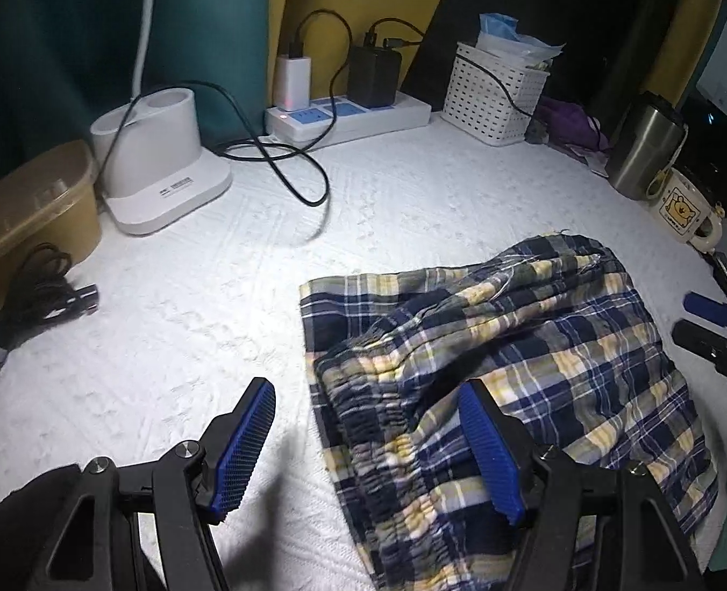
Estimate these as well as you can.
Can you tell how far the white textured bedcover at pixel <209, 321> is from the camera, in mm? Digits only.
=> 165
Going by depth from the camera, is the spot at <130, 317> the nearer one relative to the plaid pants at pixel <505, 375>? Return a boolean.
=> False
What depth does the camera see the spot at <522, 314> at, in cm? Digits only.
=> 13.1
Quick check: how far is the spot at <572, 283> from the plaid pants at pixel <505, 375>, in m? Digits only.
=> 0.080
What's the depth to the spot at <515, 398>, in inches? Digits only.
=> 4.4
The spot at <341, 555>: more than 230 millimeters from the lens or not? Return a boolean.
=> False
